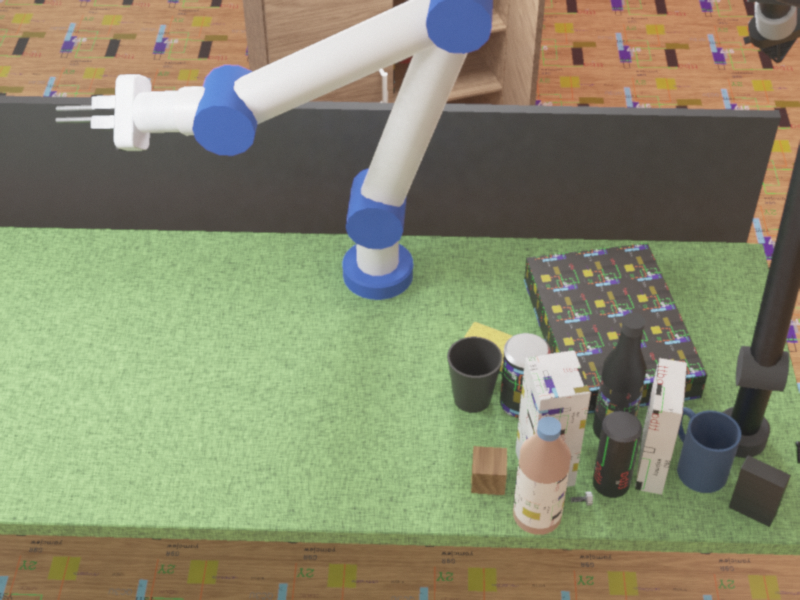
Distance of the block at x=489, y=470 from the lens in centimeters? Roughly is fine. -> 174
Q: distance between the block at x=489, y=470 and the box at x=555, y=399 in centimeters? Roughly is fine. -> 17
Need depth of the cup at x=473, y=363 from the camera. Give it in centimeters. Roughly is fine. -> 188
what is distance of the spot at x=681, y=321 to the camera
Give it in centimeters. Roughly is fine. -> 192
Is the mug at x=701, y=460 nearer to the camera than the spot at x=367, y=289, or the other way round? -> mug at x=701, y=460
If I drew a straight line from the spot at x=789, y=22 to the cup at x=473, y=363, how long would it be in centimeters? Roughly is fine. -> 66
Of the two, the spot at x=31, y=124 and the spot at x=561, y=398, which is closest to the camera? -> spot at x=561, y=398
What's the depth to the box at x=555, y=399 in centimeters? Roughly is fine. -> 163
